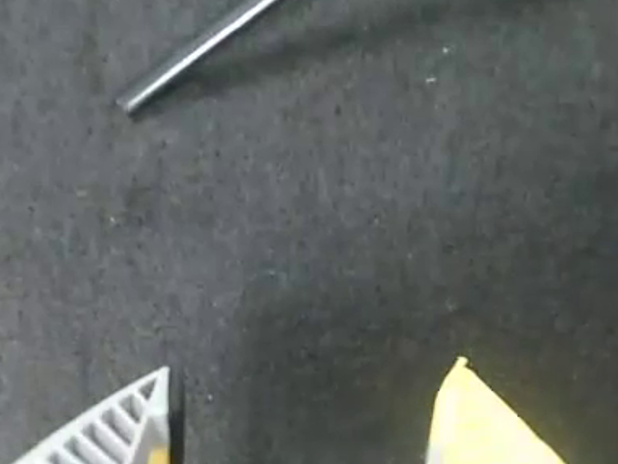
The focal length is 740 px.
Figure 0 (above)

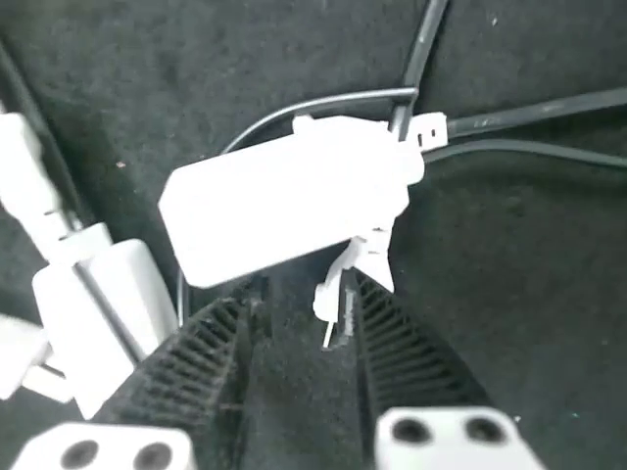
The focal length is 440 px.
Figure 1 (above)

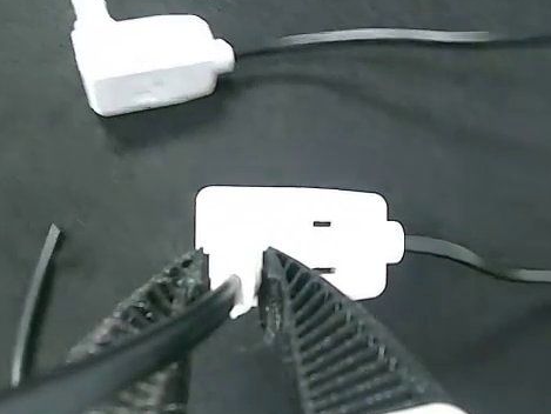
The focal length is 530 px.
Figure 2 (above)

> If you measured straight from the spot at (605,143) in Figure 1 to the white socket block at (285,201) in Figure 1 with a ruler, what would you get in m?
About 0.09 meters, straight-line.
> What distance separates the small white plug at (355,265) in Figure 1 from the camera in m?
Close to 0.12 meters.
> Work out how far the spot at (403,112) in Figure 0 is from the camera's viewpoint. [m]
Roughly 0.15 meters from the viewpoint.
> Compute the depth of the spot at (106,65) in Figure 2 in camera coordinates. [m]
Somewhere near 0.19 meters.
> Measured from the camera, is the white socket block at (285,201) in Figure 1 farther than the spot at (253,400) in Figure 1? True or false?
false
